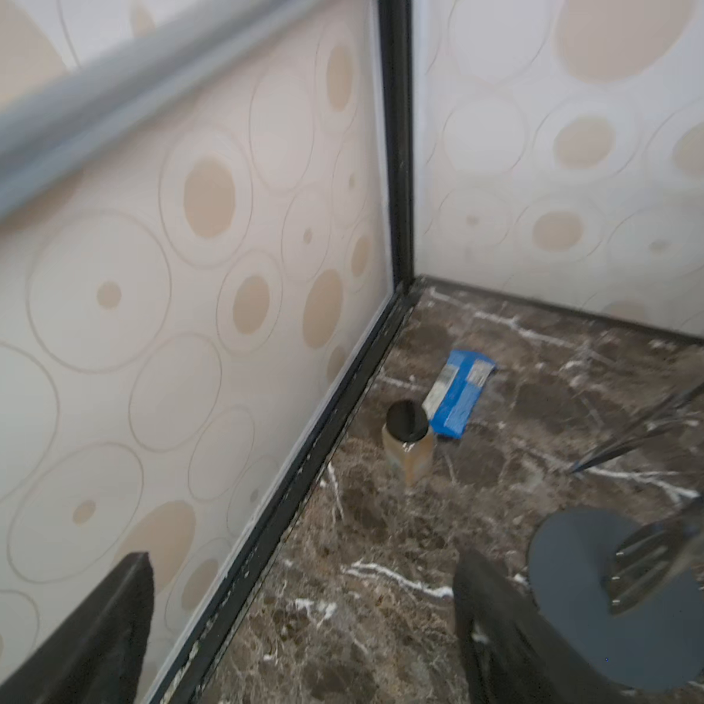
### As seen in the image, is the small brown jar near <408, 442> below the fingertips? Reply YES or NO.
NO.

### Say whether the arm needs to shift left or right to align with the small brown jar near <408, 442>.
Right, that's it.

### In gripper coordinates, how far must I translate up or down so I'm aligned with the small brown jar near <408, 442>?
The gripper should go 17.0cm down.

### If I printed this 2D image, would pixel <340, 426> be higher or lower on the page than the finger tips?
In the 2D image, pixel <340, 426> appears higher than the finger tips.

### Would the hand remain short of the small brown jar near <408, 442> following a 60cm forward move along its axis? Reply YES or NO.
NO

